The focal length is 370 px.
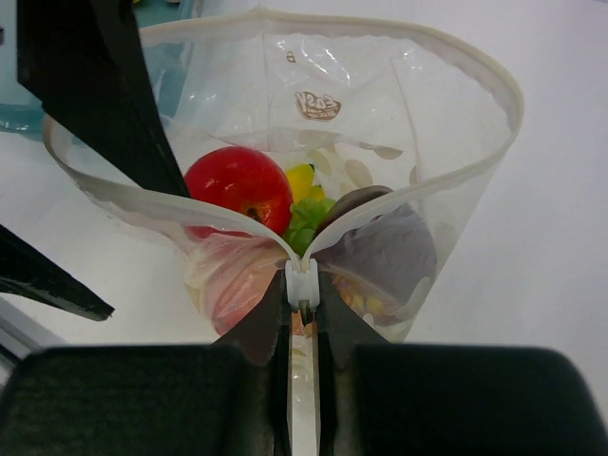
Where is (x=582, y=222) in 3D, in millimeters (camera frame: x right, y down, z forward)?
(274, -9, 366)

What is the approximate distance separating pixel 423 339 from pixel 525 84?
0.343 metres

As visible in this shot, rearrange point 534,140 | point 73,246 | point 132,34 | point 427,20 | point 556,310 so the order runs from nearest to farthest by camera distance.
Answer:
point 132,34 → point 556,310 → point 73,246 → point 534,140 → point 427,20

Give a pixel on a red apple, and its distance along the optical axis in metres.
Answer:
(237, 185), 0.233 metres

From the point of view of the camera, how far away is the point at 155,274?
35.8 centimetres

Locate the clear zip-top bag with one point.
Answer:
(380, 123)

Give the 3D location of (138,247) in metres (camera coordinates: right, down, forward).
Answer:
(-0.170, 0.015, 0.371)

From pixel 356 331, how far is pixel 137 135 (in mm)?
102

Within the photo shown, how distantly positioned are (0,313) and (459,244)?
442 millimetres

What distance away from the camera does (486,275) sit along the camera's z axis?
0.346m

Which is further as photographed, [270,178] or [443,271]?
[443,271]

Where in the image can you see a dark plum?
(385, 237)

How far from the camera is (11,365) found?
0.032 metres

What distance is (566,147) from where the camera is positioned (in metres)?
0.406

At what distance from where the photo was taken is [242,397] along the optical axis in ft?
0.151

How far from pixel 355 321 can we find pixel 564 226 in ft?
1.200

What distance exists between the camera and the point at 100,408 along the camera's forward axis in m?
0.030

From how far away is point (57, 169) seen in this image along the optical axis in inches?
16.35

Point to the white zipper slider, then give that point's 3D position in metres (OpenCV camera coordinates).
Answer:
(302, 280), at (-0.002, 0.015, 0.115)

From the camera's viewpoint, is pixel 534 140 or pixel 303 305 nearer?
pixel 303 305

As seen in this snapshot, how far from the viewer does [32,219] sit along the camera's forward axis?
389 mm
